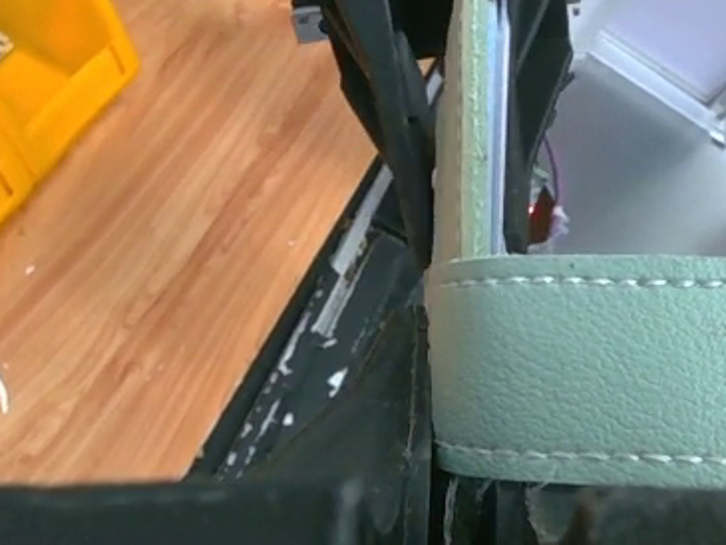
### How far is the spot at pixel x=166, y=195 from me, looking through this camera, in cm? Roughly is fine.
58 cm

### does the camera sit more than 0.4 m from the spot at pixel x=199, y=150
yes

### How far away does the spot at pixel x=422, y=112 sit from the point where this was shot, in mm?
178 mm

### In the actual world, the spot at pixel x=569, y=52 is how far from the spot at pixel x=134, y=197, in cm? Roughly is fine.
41 cm

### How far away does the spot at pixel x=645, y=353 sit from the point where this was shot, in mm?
75 mm

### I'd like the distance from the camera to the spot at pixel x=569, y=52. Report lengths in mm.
217 mm

